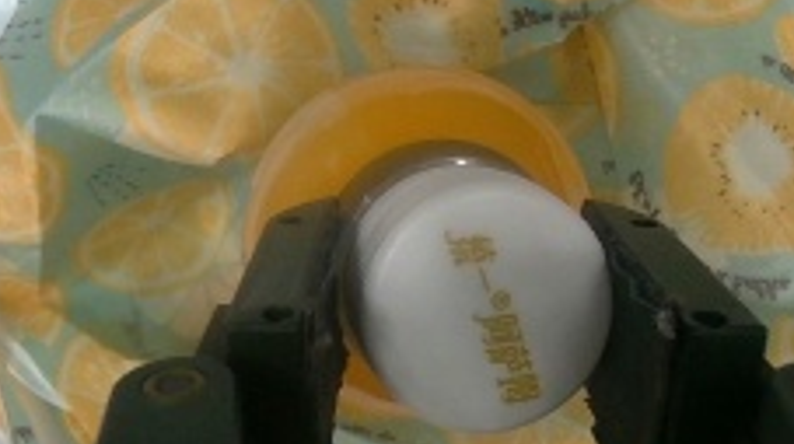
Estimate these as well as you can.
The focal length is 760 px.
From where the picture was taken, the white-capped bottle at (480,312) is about 89 mm away.
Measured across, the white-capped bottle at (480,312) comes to 31 mm.
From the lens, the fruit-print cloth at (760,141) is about 191 mm away.
